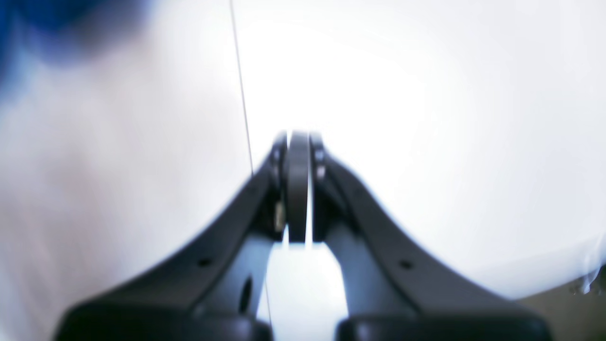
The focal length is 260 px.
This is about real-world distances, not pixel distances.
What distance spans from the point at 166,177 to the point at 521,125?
0.338m

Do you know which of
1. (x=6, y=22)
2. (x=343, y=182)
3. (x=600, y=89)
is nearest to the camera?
(x=343, y=182)

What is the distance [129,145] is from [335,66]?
0.591ft

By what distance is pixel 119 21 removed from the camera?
199 millimetres

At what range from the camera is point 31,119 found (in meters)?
0.191

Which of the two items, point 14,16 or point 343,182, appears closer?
point 343,182

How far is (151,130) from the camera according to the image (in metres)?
0.204

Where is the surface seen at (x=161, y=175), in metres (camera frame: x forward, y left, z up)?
(0.206, 0.114, -0.004)

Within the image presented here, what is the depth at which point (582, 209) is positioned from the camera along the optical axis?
27.7 centimetres

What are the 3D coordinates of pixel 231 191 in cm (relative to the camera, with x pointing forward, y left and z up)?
(21.6, 6.0, -1.7)

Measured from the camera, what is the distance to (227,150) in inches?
8.45

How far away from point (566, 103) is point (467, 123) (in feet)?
0.399

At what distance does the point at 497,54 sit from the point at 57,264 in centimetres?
42.5

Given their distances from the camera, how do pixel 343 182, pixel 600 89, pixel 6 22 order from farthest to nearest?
pixel 600 89, pixel 6 22, pixel 343 182

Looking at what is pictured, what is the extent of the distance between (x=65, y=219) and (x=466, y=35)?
0.379 metres

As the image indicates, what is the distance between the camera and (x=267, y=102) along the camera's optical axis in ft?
0.718

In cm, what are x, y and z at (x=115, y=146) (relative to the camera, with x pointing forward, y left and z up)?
(20.1, 14.6, 1.9)

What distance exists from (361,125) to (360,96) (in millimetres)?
25

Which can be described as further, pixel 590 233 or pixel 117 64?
pixel 590 233

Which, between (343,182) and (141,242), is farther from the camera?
(141,242)

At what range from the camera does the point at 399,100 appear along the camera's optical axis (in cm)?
23.7

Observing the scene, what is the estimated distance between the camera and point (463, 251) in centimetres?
25.4

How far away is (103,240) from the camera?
20.2 centimetres
